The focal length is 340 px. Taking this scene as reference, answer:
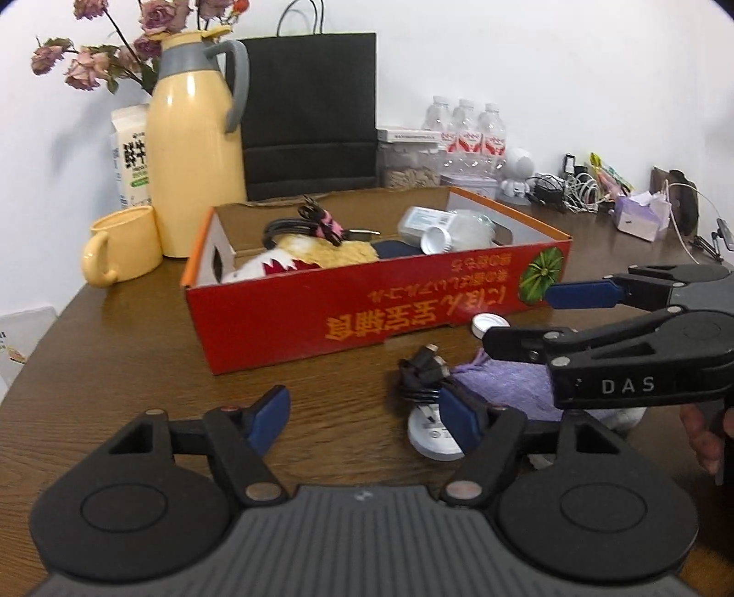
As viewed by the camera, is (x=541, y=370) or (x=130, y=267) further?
(x=130, y=267)

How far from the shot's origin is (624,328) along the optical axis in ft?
0.368

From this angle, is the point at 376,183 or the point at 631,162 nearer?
the point at 376,183

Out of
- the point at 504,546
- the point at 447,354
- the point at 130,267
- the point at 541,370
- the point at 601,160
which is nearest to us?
the point at 504,546

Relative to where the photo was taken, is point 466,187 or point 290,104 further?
point 466,187

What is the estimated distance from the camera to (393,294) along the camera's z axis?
0.237 meters

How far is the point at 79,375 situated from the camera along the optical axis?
21.3 cm

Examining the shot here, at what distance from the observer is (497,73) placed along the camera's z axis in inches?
24.13

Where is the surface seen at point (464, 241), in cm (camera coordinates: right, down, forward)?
(9.7, -6.4, 32.0)

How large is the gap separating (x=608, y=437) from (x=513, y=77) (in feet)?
2.783

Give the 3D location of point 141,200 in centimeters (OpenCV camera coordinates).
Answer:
(-34.6, -16.5, 43.2)

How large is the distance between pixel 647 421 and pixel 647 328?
13.1 centimetres

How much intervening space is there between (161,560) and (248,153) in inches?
22.71

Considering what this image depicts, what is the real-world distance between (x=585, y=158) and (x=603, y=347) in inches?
37.81

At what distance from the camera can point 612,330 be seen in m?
0.114

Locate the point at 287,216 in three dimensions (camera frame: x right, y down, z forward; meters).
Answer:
(-0.096, -0.112, 0.409)

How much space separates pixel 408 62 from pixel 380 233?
42.4 centimetres

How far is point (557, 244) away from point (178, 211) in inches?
17.12

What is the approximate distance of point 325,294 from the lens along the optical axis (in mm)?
218

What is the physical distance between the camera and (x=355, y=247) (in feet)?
0.956

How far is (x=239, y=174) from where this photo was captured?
0.423 metres

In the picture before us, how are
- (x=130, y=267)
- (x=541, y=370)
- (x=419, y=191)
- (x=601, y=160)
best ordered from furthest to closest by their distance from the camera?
1. (x=601, y=160)
2. (x=419, y=191)
3. (x=130, y=267)
4. (x=541, y=370)

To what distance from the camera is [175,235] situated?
39.9 centimetres
